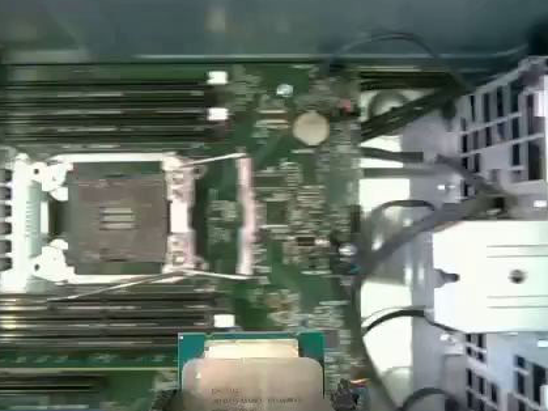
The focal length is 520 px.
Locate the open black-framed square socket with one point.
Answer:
(114, 215)

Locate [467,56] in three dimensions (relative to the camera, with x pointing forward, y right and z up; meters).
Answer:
(0.314, 0.112, 0.087)

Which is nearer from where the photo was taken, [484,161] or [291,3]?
[291,3]

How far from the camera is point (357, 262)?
32.7cm

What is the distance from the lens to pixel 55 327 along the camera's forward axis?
0.317 meters

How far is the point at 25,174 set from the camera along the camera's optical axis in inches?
12.52

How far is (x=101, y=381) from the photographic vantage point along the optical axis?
31.5 centimetres

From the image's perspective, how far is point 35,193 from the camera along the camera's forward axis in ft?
1.044

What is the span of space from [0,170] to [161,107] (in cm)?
11.2

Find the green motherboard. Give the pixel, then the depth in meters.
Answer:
(291,187), 0.326 meters

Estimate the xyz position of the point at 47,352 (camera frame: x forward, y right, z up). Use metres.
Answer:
(0.316, -0.144, -0.094)

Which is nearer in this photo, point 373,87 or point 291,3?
point 291,3

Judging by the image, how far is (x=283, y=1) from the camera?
0.792ft

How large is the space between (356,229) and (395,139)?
2.42 inches

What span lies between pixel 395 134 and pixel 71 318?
0.235 meters

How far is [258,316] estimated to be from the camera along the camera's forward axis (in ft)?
1.058

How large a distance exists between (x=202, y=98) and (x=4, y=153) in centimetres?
13.2

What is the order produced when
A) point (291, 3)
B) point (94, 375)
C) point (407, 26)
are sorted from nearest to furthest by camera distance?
1. point (291, 3)
2. point (407, 26)
3. point (94, 375)

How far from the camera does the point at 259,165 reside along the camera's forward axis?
326mm
